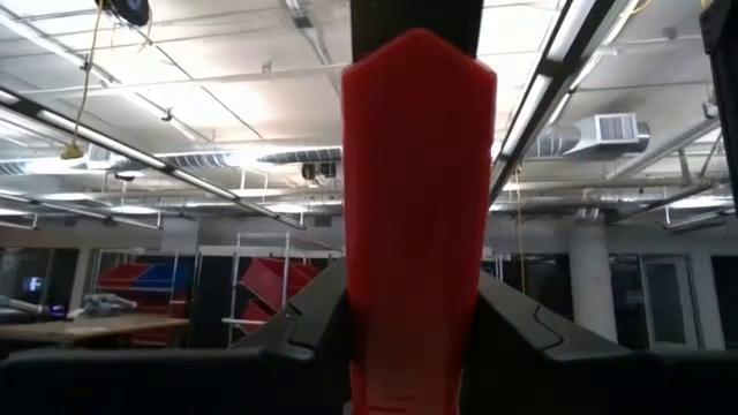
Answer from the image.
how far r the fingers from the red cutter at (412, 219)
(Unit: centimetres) 4.3 cm
